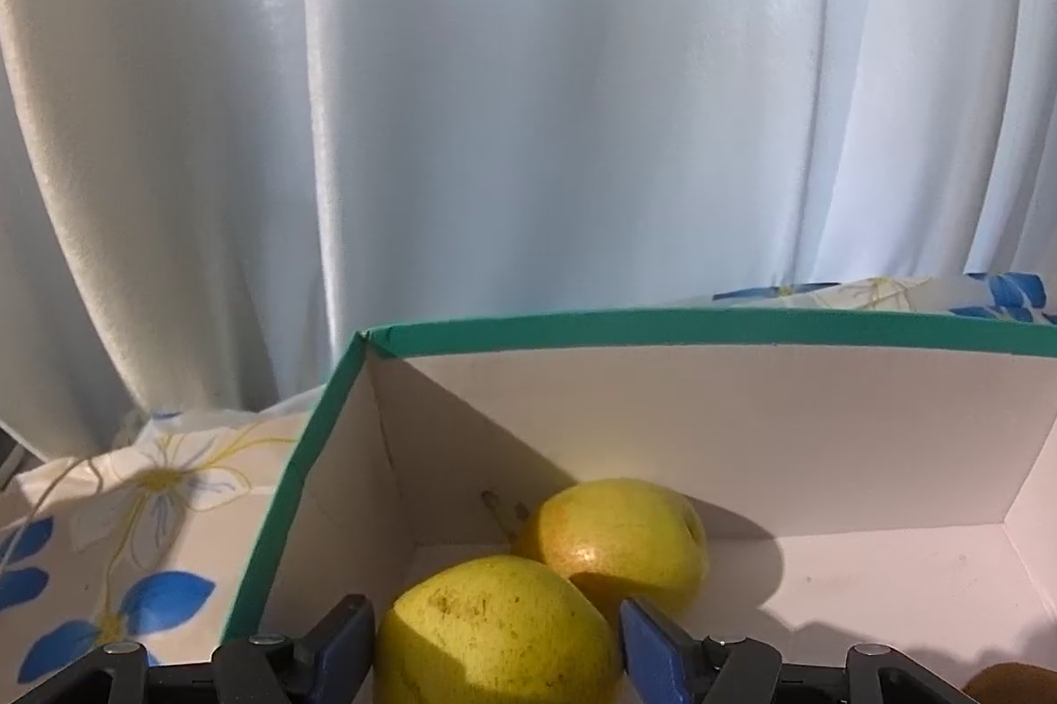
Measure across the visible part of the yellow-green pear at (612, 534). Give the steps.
True size ≈ 5.7 cm
Edge pixels: (558, 493), (694, 596)
Apparent size = √((694 - 558)² + (596 - 493)²) = 171 px
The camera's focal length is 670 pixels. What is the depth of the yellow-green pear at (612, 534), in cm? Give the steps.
Distance from the camera = focal length · true size / apparent size = 670 · 5.7 / 171 = 22.3 cm
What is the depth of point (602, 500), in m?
0.212
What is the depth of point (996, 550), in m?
0.236
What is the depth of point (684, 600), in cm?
20.9
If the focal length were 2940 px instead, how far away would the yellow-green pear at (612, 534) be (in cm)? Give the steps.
Distance from the camera = focal length · true size / apparent size = 2940 · 5.7 / 171 = 98.0 cm
